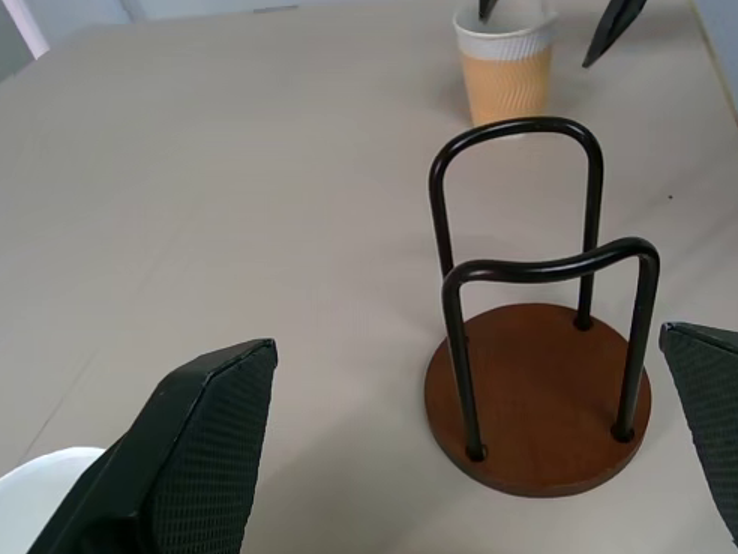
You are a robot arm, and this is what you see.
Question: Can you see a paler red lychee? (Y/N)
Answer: N.

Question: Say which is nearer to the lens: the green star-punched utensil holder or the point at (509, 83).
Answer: There isn't a green star-punched utensil holder in this view.

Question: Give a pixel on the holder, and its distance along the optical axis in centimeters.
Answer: (540, 397), 24.5 centimetres

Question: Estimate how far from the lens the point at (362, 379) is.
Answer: About 28.6 centimetres.

